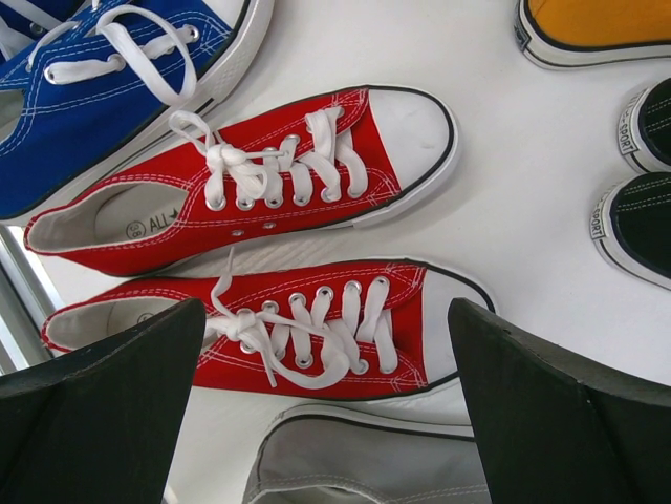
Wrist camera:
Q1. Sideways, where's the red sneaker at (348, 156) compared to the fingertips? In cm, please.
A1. Right by 1.2 cm.

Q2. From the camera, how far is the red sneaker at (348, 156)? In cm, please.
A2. 23.4 cm.

